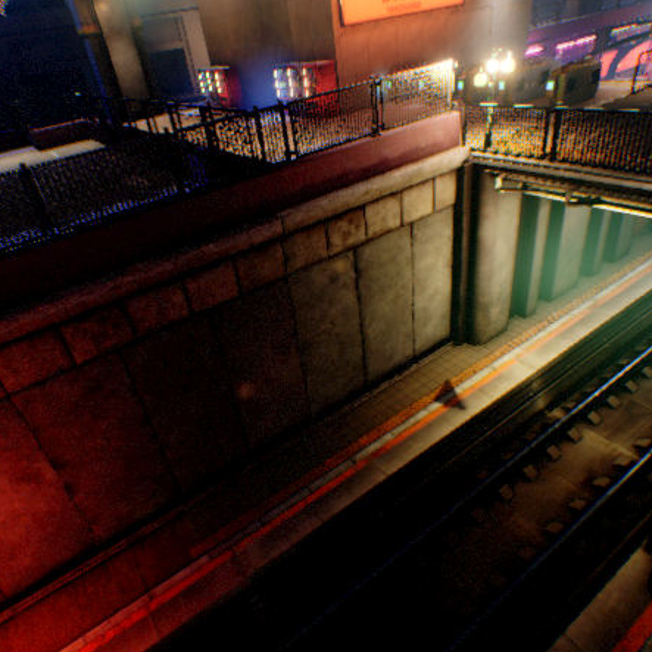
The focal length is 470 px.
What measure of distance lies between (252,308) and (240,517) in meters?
5.04

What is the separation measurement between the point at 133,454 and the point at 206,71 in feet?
76.1

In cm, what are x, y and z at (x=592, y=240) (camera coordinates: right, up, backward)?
(972, 314, -1782)

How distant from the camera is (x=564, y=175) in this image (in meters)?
10.9

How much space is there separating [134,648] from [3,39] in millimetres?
37630

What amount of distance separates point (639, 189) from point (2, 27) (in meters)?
38.3

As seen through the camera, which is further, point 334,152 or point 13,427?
point 334,152

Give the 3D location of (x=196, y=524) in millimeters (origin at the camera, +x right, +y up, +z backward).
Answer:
(-3135, -4772, -11231)

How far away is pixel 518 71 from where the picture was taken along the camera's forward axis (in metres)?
16.0

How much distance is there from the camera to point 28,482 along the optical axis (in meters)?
9.11

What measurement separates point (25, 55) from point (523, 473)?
39.5 m

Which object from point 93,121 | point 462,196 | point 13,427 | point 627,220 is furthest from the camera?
point 93,121

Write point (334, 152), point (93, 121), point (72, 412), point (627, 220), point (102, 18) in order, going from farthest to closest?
point (102, 18), point (93, 121), point (627, 220), point (334, 152), point (72, 412)

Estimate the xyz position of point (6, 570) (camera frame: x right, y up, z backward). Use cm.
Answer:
(-669, -511, -956)

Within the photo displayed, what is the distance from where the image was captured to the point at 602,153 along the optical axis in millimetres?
11077

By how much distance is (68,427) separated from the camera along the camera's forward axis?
361 inches

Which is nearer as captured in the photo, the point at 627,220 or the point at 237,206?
the point at 237,206

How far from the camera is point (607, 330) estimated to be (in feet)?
54.6

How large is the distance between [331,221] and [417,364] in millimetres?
6198

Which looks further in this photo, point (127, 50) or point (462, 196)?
point (127, 50)

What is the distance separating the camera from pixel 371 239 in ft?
39.8

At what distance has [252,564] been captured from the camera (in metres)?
10.3

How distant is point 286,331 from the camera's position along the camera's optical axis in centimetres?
1162
